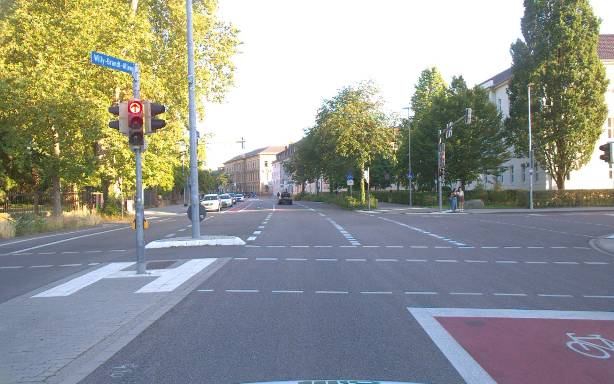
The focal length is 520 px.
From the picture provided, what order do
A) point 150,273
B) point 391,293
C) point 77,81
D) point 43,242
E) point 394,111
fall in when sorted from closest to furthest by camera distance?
1. point 391,293
2. point 150,273
3. point 43,242
4. point 77,81
5. point 394,111

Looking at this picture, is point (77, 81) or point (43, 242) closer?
point (43, 242)

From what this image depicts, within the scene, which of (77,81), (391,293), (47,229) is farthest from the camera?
(77,81)

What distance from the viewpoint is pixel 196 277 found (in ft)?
30.4

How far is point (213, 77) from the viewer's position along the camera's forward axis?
4043cm

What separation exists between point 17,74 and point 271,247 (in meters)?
17.9

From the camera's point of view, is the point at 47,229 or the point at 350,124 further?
the point at 350,124

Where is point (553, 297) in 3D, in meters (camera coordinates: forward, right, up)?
(7.80, 3.64, -1.56)

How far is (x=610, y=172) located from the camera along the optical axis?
54372mm

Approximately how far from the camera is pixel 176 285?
8.52 meters

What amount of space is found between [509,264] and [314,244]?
231 inches

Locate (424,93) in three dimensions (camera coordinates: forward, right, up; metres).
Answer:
(54.54, 11.88, 9.61)

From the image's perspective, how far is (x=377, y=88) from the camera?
4288 cm

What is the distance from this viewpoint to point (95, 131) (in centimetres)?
3158

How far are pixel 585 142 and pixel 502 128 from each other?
27.0 ft

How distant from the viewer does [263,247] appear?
47.8 feet

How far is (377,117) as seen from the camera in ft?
139

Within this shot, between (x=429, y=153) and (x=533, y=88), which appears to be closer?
(x=533, y=88)

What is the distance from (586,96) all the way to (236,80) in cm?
2702

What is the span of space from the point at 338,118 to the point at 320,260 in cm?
3162

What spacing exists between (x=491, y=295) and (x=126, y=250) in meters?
10.8

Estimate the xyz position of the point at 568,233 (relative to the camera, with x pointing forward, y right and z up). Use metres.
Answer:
(19.48, 9.67, -1.61)

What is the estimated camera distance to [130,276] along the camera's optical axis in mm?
9603
